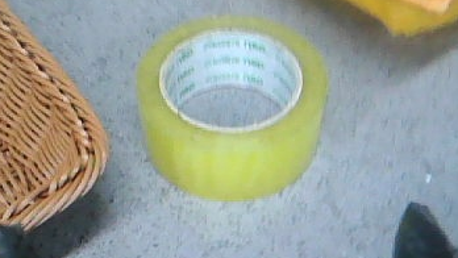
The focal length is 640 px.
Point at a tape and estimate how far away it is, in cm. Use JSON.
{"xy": [229, 162], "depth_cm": 34.4}
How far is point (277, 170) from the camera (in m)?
0.358
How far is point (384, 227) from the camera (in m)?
0.360
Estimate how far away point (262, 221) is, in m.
0.363
